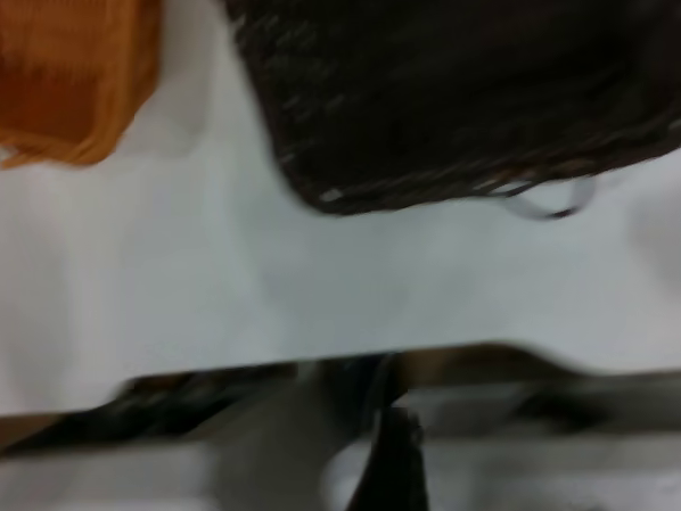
How far does the camera sit from pixel x=230, y=72, in inches? -> approximately 18.5 inches
Give me the range from the camera to the black basket @ x=459, y=92. (in inches) -> approximately 15.6 inches
How much distance separates the camera from pixel x=113, y=378, in inches? -> approximately 23.3 inches
Tell me how far into the scene pixel x=40, y=392 sits, measured from the camera. (in inches) -> approximately 25.4 inches
Given pixel x=654, y=126 and pixel x=163, y=48, return the one closer to the camera. -> pixel x=654, y=126
Give me the depth of pixel x=338, y=179. (in inches) -> approximately 14.8 inches
Let me check the distance from the black basket @ x=459, y=92 to pixel x=113, y=378. (in inches) -> approximately 15.1 inches
